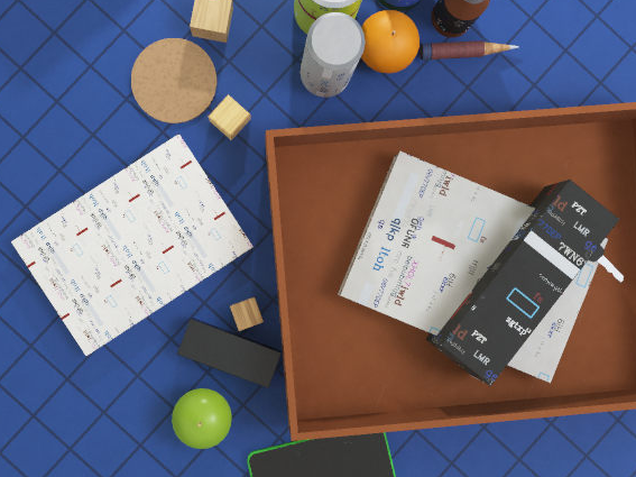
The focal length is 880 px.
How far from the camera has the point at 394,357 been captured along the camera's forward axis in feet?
3.02

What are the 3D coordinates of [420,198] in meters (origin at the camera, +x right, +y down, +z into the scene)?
(0.104, -0.041, 0.896)

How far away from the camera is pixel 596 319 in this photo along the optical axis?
938mm

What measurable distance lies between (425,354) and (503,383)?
8.8cm

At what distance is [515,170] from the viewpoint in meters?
0.94

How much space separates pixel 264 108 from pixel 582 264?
1.179 feet

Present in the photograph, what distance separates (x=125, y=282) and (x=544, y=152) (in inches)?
18.17

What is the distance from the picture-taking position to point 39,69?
91.0 cm

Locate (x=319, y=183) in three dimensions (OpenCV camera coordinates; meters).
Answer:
(0.001, -0.058, 0.923)

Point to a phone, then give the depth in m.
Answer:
[319, 471], 0.907 m

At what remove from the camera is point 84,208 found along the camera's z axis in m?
0.89

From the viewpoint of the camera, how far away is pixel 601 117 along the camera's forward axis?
910 mm

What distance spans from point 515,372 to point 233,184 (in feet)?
1.17

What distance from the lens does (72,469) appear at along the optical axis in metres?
0.90

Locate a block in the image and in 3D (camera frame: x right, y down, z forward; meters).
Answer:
[246,313], at (-0.073, 0.076, 0.889)

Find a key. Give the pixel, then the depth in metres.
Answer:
(606, 263), 0.903 metres

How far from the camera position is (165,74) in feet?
3.00
